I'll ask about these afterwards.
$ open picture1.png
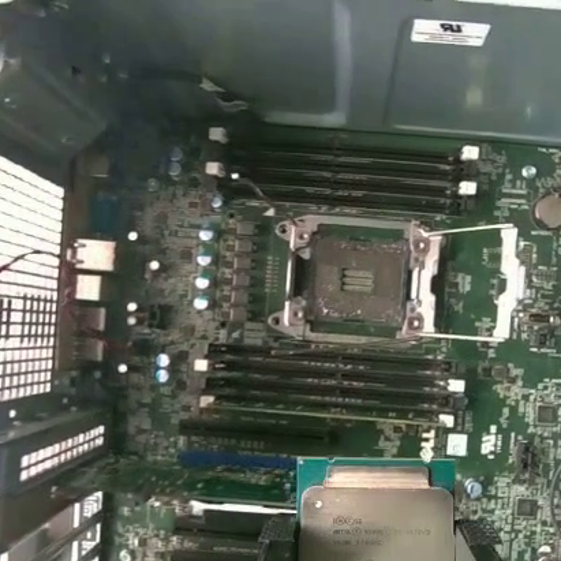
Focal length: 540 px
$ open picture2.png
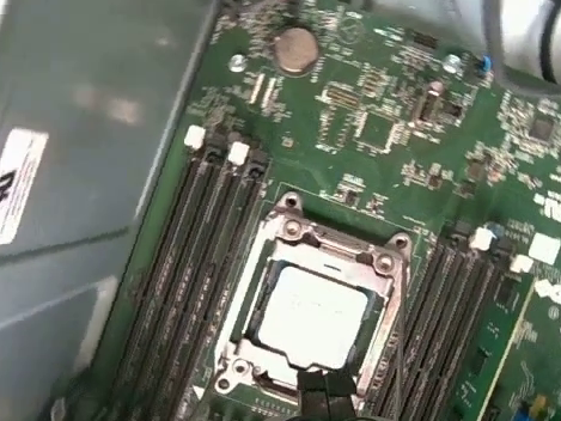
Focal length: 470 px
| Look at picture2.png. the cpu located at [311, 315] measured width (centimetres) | 5 |
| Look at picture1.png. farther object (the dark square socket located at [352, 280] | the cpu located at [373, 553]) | dark square socket |
